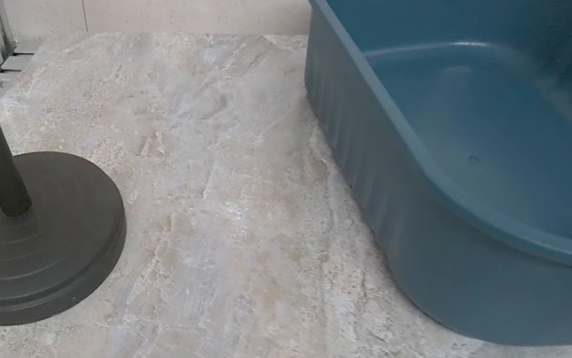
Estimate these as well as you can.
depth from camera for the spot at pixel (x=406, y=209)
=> 20.5 cm
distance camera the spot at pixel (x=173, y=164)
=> 27.1 cm
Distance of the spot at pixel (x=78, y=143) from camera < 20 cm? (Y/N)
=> N
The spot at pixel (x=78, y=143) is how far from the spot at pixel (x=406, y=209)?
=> 19.6 cm
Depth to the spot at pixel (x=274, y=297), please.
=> 21.1 cm
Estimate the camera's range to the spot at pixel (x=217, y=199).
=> 25.3 cm
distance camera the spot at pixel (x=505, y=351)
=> 21.0 cm
